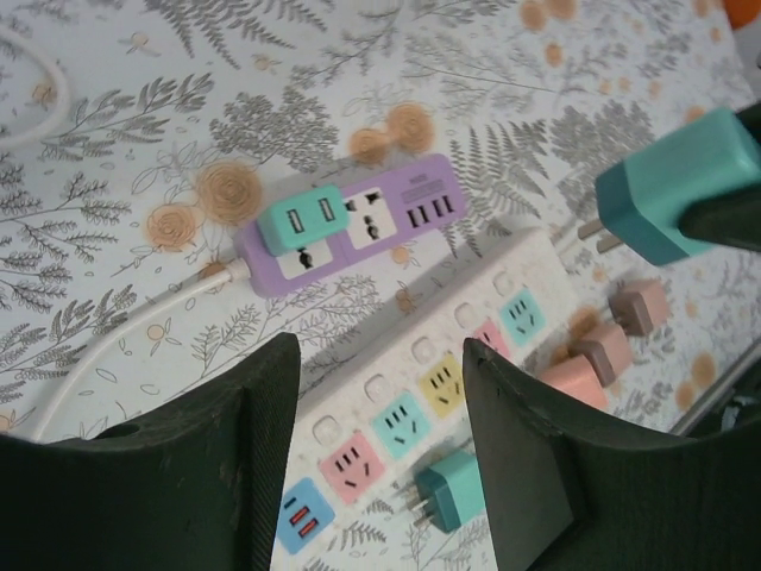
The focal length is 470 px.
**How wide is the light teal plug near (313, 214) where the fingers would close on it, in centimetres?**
2.5 centimetres.

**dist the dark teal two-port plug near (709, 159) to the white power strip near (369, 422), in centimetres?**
23.0 centimetres.

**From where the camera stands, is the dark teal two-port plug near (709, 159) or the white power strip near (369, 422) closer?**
The dark teal two-port plug.

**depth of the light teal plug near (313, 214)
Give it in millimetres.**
242 millimetres.

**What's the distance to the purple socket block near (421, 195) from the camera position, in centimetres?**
32.3 centimetres.

